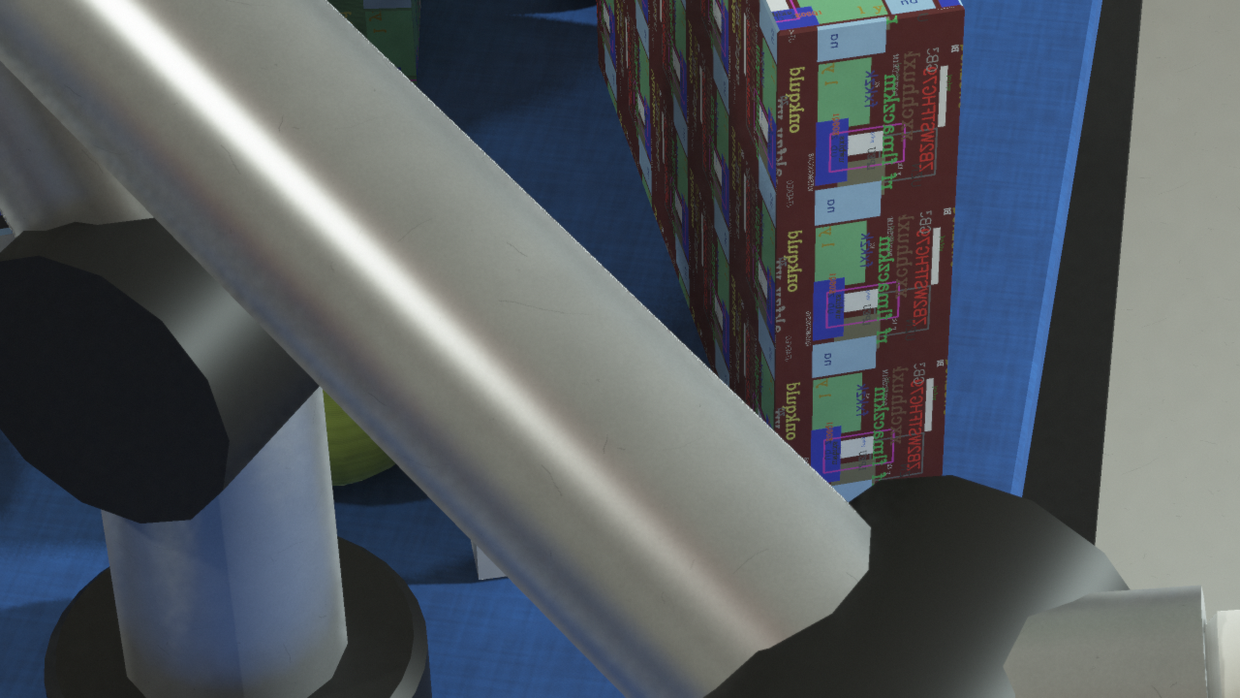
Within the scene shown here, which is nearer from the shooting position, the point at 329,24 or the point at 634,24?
the point at 329,24

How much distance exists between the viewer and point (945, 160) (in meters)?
1.058

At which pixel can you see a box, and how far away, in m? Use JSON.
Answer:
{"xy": [806, 207], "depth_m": 1.058}

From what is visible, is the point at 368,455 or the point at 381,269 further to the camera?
the point at 368,455

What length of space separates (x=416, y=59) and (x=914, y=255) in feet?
1.059

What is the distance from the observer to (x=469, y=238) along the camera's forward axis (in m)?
0.809

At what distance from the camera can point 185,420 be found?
930 mm

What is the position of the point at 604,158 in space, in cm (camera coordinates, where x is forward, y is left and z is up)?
(130.5, 0.6, 7.1)

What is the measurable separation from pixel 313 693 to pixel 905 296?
0.220 meters

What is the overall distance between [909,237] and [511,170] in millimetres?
262

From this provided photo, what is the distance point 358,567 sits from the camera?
108.5cm

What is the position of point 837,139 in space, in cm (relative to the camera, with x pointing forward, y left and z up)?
(104.4, -6.5, 6.2)

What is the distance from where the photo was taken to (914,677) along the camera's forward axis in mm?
747

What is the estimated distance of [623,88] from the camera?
130.2cm

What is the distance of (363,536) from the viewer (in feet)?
3.767

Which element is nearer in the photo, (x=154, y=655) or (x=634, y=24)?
(x=154, y=655)

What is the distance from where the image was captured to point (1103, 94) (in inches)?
65.36

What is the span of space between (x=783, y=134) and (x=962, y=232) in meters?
0.240
